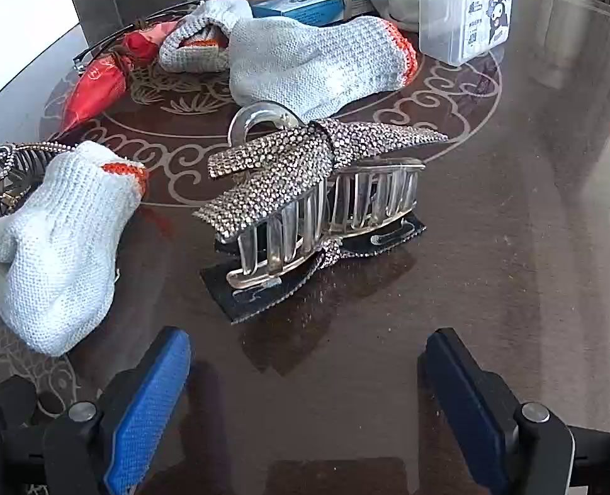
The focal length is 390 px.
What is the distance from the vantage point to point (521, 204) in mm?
163

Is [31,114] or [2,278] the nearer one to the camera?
[2,278]

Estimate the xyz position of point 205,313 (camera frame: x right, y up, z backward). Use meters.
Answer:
(-0.038, -0.025, -0.143)

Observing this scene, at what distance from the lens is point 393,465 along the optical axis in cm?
10.6

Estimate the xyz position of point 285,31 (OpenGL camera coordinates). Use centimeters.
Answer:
(-1.0, 11.7, -18.6)

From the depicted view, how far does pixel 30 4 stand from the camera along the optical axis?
30.7cm

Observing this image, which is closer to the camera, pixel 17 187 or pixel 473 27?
pixel 17 187

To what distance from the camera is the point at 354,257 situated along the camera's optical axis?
152mm

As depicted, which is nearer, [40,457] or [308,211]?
[40,457]

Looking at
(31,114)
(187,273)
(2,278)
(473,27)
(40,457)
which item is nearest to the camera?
(40,457)

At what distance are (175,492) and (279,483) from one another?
0.115ft

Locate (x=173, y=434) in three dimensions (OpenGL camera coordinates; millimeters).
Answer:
(-45, -65, -116)

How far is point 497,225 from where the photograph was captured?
15.7cm

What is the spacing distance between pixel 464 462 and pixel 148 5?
0.54 metres

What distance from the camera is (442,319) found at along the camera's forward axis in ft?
0.44

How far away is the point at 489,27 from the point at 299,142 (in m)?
0.23

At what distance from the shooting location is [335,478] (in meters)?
0.10

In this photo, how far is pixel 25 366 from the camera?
0.13 meters

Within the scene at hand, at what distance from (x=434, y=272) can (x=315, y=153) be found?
6.8 cm

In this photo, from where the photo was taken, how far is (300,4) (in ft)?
0.84

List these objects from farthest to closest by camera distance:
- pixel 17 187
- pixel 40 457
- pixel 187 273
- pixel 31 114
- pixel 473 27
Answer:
pixel 31 114
pixel 473 27
pixel 17 187
pixel 187 273
pixel 40 457

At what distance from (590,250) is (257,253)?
0.487ft
